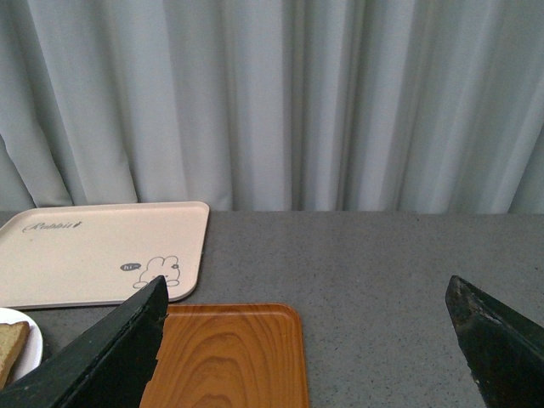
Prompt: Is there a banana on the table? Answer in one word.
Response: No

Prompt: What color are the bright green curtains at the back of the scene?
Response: The curtains are not green; they are light grey.

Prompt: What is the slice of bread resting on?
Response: The slice of bread is on a white plate.

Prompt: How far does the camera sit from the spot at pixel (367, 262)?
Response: 21.6 inches.

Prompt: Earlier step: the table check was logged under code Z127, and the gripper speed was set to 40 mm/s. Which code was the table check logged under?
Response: Code Z127

